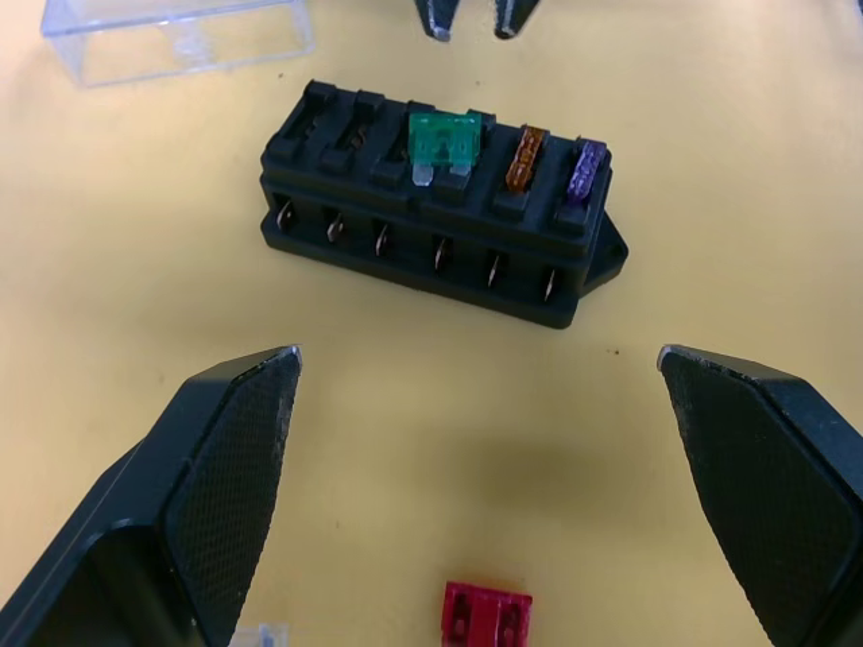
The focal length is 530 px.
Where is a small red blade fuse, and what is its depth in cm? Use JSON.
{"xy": [484, 613], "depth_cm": 10.8}
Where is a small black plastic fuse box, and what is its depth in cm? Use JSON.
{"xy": [440, 229], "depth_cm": 13.6}
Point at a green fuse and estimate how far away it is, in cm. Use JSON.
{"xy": [442, 144], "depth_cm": 13.2}
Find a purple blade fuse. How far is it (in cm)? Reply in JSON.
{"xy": [587, 170], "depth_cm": 12.8}
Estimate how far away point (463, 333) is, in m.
0.146
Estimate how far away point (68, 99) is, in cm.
19.5
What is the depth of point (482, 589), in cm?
11.1
